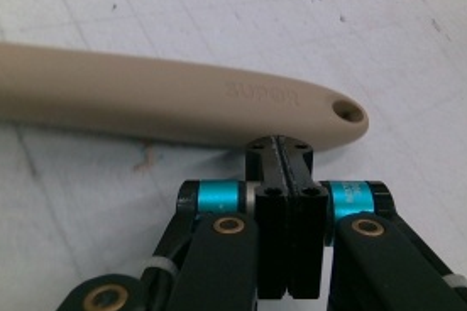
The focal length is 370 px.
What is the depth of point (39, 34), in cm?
10.5
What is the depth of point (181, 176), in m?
0.104
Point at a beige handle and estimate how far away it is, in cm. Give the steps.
Position in the image: (144, 97)
Edge pixels: (118, 132), (127, 57)
Size in the image = √((127 - 118)² + (132 - 57)²) = 76 px
True size ≈ 1.9 cm
Depth = focal length · true size / size in the image = 370 · 1.9 / 76 = 9.2 cm
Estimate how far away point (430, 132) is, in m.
0.163
